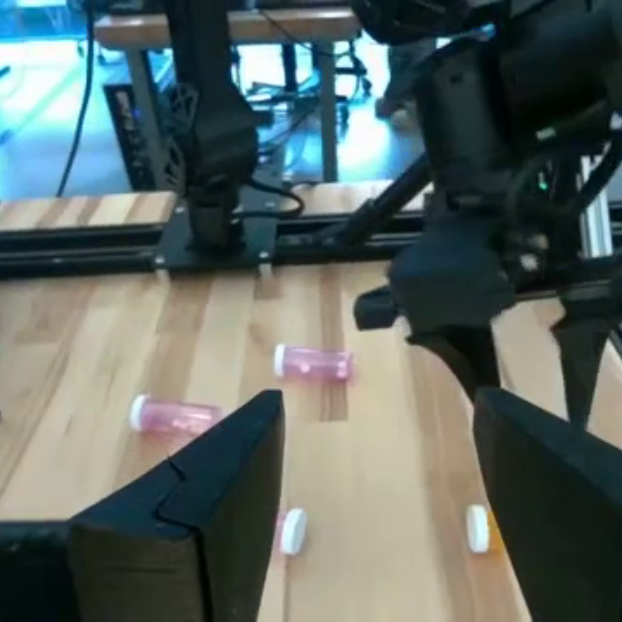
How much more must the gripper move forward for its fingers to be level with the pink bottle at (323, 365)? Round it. 32cm
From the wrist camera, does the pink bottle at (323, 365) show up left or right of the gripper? left
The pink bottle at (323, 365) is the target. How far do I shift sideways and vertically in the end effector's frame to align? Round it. left: 1cm, down: 14cm
